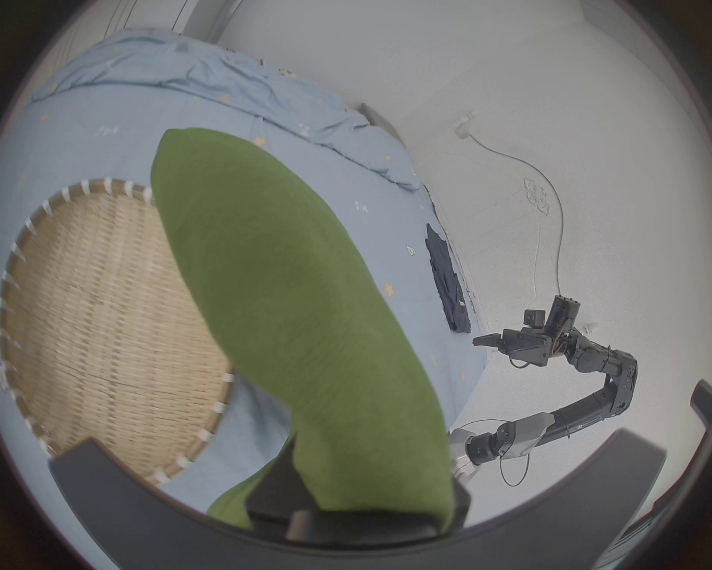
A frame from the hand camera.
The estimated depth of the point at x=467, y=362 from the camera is 66 cm.
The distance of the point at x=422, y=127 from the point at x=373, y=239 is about 138 cm.
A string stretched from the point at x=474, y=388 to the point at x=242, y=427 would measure 80 cm.
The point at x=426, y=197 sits 105 cm from the camera.
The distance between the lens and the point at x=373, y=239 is 50 cm.
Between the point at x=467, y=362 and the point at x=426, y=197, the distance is 91 cm.
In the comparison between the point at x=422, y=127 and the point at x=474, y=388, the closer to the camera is the point at x=474, y=388.
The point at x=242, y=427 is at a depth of 17 cm.
